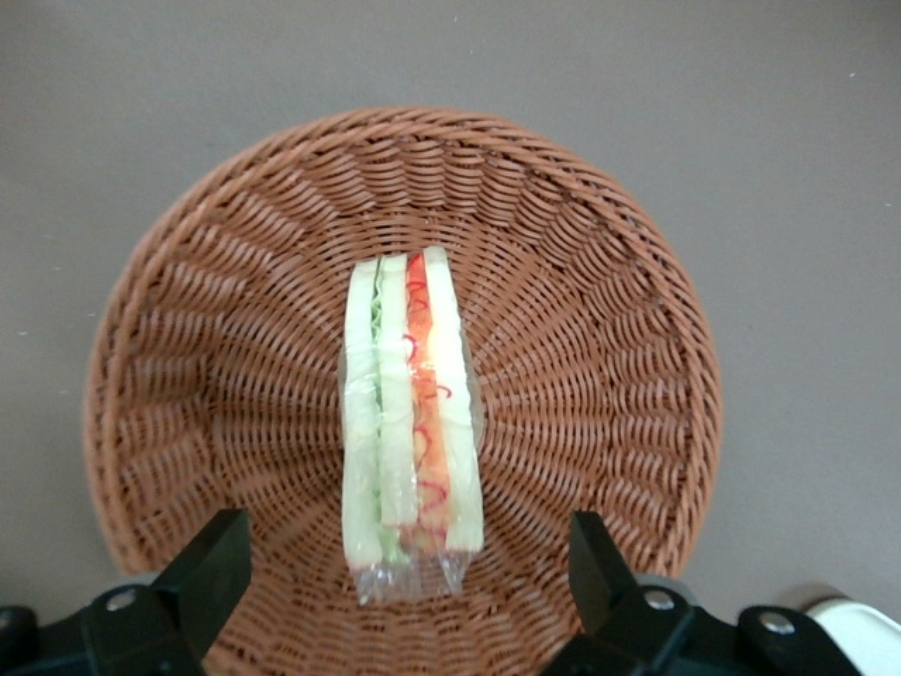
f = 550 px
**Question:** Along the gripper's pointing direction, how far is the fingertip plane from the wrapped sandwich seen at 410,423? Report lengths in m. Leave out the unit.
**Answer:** 0.040

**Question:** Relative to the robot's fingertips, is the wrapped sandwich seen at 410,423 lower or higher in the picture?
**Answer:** higher

